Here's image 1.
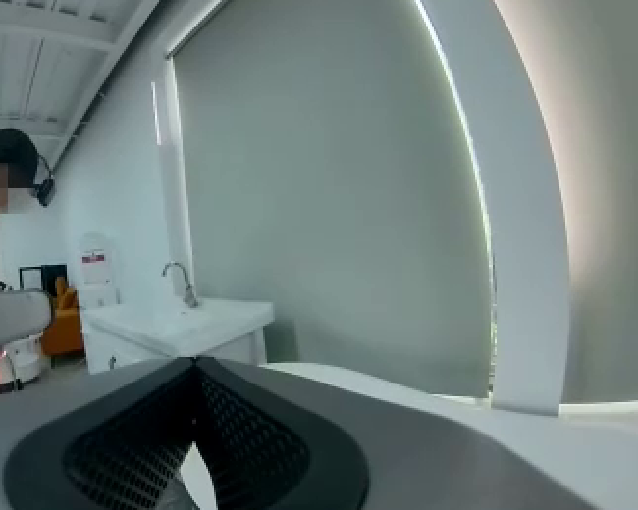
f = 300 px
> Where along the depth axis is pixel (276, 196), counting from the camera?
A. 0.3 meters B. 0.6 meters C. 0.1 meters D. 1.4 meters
D.
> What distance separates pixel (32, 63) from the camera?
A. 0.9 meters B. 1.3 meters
B.
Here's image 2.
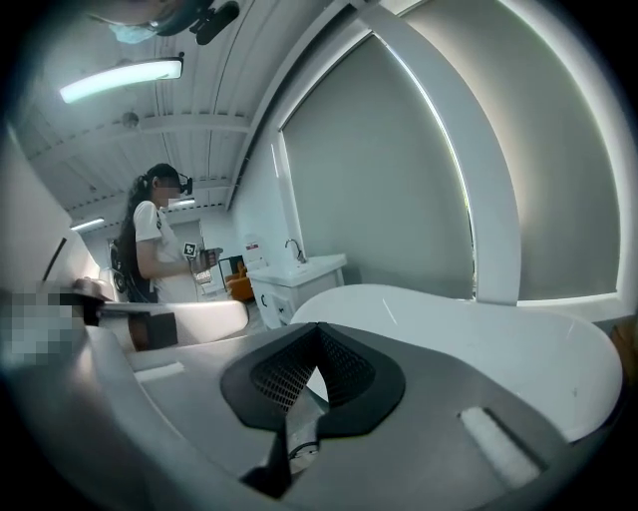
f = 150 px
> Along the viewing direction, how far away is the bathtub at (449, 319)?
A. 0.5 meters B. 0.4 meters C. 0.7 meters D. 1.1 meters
A.
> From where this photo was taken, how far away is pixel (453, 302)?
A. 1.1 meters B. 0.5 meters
B.
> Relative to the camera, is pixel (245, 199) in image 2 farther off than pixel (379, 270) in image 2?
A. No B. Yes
B.
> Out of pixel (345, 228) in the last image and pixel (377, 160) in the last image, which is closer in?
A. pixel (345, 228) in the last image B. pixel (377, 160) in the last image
B.
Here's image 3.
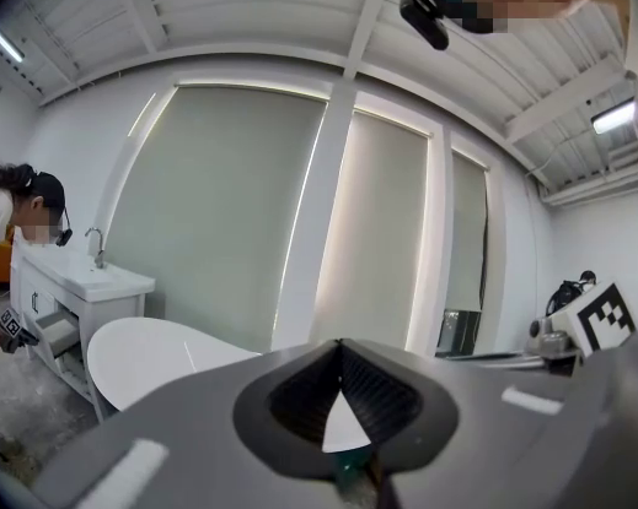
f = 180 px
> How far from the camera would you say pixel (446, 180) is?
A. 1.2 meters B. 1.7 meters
A.
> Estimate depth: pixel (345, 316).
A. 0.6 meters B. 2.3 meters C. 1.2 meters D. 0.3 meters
C.
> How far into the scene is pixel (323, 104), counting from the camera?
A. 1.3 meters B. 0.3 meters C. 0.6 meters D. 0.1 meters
A.
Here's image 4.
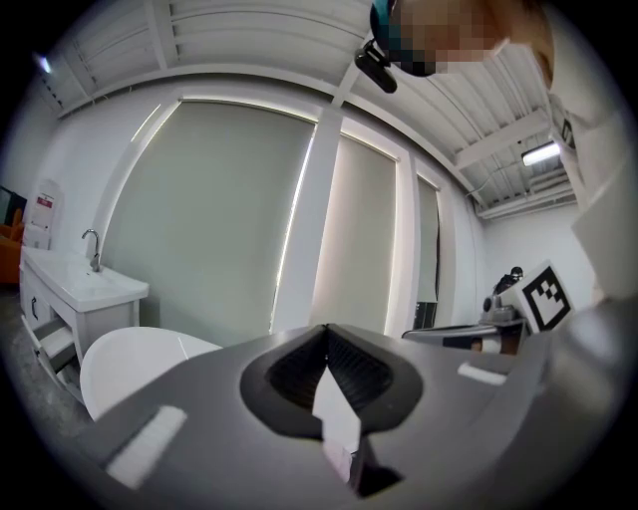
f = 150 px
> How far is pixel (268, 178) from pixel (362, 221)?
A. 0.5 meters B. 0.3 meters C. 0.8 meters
C.
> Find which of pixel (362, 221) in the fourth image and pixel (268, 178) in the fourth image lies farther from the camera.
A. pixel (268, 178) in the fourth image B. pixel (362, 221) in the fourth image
B.
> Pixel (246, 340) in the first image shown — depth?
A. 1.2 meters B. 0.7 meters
A.
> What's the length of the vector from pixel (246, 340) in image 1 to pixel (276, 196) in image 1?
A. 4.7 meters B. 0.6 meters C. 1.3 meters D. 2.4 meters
B.
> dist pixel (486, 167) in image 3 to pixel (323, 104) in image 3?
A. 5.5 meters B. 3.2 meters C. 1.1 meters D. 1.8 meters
D.
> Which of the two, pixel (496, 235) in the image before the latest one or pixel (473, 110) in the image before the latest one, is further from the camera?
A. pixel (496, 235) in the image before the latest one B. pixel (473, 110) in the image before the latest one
A.
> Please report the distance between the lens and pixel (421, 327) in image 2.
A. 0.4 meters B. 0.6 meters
B.
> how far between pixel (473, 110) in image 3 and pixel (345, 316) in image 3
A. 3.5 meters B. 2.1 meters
B.
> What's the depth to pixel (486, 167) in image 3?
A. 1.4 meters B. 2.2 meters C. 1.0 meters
A.
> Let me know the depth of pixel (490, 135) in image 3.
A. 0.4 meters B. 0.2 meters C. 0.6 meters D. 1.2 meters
D.
